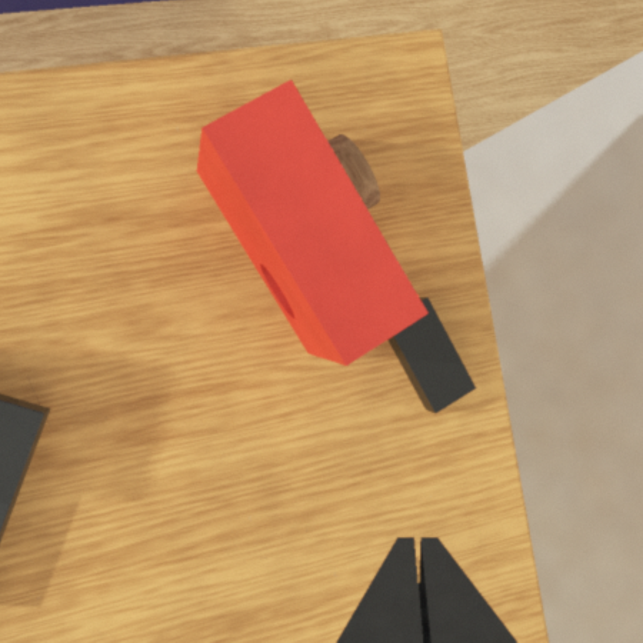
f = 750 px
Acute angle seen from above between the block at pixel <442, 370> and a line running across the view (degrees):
61
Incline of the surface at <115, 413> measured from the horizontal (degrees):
0
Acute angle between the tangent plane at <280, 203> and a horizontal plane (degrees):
0
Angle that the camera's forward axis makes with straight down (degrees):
11
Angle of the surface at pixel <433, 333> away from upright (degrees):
90
